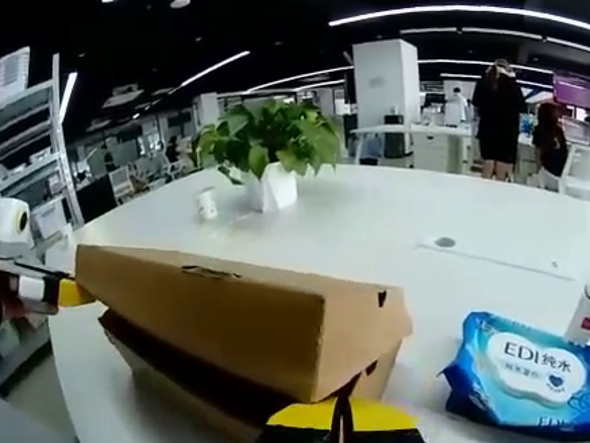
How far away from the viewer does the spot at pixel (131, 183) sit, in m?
4.48 metres
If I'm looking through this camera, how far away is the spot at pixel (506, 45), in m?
3.74 metres
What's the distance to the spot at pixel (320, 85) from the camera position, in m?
5.65 metres
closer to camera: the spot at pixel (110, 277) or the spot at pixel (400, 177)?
the spot at pixel (110, 277)
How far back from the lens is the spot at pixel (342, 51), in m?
5.17 metres
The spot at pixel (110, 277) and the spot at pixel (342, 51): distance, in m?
6.24 metres
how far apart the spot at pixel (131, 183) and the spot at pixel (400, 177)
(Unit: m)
4.88 metres
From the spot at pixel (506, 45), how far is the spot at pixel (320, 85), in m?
4.08 metres
